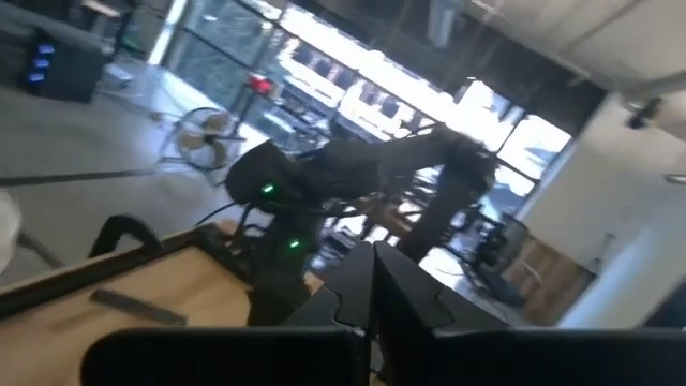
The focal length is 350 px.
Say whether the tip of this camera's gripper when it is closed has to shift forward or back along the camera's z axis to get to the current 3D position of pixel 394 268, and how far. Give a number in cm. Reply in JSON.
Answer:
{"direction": "back", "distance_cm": 2.5}

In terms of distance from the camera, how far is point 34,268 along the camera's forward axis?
1.51 meters

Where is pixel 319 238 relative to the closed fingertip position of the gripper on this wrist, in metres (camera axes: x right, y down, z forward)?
(-0.041, 0.033, 0.317)

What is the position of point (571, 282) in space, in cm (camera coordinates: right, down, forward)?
(286.0, 108.7, 434.2)

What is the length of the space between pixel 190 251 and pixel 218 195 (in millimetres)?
2603

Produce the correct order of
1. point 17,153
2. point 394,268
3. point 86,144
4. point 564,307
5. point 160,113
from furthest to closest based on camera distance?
point 564,307 > point 160,113 > point 86,144 > point 17,153 > point 394,268

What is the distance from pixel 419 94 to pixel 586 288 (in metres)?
3.16

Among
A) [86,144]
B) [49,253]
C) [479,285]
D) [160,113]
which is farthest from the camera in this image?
[160,113]

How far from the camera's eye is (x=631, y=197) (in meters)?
4.08

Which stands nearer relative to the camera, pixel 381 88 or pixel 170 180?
pixel 170 180

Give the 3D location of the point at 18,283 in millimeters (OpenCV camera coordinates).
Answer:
(-382, 102, 402)

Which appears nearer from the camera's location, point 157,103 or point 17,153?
point 17,153

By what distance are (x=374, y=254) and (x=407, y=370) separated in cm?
3.1

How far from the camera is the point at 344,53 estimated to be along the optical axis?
4311 mm

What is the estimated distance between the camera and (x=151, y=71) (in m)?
4.65

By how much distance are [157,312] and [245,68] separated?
179.65 inches

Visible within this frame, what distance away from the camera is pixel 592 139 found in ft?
13.56

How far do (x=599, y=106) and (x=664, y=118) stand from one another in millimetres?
602

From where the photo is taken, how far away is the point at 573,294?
4.30 metres

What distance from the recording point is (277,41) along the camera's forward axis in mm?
4420

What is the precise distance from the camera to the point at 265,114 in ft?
15.04

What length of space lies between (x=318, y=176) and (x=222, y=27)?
489.8 centimetres

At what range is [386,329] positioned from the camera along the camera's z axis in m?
0.09

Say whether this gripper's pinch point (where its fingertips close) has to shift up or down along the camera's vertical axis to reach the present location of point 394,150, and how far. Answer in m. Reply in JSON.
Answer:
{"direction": "up", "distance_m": 0.081}

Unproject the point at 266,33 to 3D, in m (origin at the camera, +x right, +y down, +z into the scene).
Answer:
(-1.013, -2.087, 4.436)

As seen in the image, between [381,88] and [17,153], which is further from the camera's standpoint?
[381,88]

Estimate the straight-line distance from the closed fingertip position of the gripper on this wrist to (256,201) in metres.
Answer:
0.29
